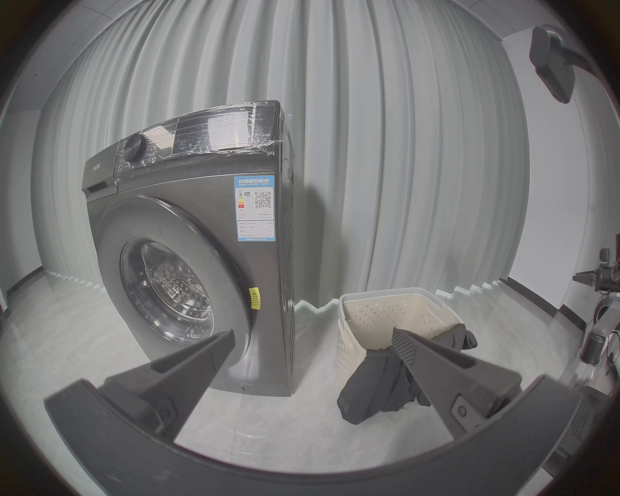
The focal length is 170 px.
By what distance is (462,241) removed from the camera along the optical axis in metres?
0.941

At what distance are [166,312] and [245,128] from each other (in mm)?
562

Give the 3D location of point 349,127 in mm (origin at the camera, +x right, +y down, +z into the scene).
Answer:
(206, -623, 742)

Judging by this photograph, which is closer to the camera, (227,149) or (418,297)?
(227,149)

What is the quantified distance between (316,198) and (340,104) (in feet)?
1.611

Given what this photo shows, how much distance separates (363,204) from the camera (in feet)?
2.711

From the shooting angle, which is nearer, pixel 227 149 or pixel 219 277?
pixel 227 149

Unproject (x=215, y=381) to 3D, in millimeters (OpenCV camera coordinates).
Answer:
(-332, 477, 449)

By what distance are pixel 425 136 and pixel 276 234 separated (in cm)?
103.3

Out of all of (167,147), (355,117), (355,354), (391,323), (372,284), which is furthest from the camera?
(372,284)

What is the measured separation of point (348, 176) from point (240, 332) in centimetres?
82.7

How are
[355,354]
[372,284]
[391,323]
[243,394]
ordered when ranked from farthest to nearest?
[372,284], [391,323], [243,394], [355,354]

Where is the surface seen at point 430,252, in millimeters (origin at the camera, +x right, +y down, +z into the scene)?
(807, 31, 972)

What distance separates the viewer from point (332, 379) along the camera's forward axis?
0.573 m

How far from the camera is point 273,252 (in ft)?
0.967

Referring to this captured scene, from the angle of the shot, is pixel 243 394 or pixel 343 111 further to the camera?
pixel 343 111

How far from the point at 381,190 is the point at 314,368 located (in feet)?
3.007

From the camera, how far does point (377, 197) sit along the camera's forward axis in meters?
0.784

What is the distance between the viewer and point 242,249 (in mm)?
290

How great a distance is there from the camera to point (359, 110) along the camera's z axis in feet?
2.250

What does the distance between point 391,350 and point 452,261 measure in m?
1.104

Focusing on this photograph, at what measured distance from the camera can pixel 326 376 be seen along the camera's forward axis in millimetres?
588

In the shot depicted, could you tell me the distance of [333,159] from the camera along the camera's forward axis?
2.378 feet
